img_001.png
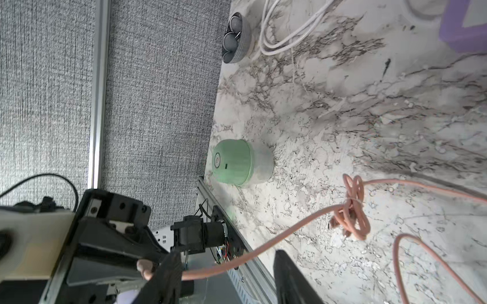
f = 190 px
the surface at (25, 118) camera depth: 53 centimetres.
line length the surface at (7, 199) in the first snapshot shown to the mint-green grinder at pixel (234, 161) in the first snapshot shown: 76 centimetres.
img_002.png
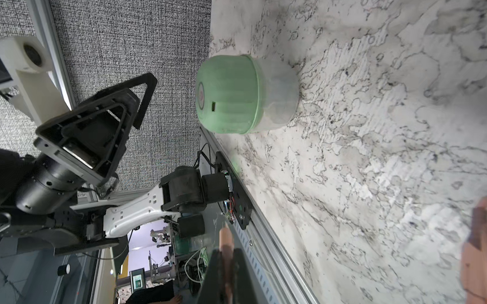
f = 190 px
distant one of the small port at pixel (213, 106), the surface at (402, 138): The small port at pixel (213, 106).
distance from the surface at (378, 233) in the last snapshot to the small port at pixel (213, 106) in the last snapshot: 19 centimetres.
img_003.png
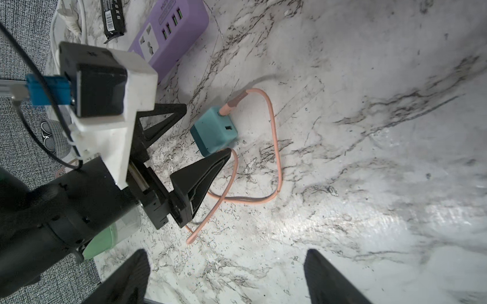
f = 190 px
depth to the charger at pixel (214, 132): 22 centimetres.
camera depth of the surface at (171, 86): 28 centimetres.
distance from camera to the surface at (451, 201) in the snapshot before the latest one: 13 centimetres.
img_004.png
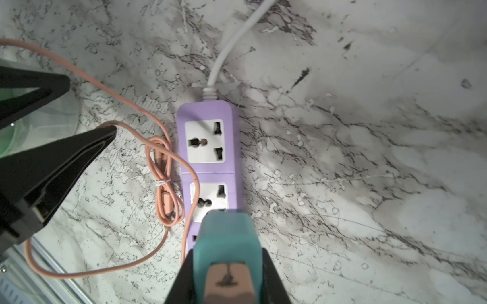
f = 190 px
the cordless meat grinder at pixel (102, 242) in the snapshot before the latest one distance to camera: 36 centimetres.
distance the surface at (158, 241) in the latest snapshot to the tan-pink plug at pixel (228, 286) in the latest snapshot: 19 centimetres.
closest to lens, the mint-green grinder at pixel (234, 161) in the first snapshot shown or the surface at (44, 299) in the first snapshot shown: The surface at (44, 299) in the first snapshot shown.
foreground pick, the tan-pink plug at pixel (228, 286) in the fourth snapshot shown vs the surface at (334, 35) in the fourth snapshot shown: The tan-pink plug at pixel (228, 286) in the fourth snapshot shown.
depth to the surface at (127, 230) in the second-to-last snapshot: 39 centimetres.
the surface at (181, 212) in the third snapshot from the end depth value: 40 centimetres.
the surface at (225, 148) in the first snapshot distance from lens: 37 centimetres.
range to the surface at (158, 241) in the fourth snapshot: 22 centimetres.
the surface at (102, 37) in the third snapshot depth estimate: 37 centimetres.
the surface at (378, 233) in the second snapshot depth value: 18 centimetres.
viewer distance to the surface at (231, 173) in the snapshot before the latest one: 25 centimetres.
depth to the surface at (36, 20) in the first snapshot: 50 centimetres.
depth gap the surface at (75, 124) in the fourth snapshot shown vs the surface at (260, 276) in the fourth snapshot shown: 14 centimetres.
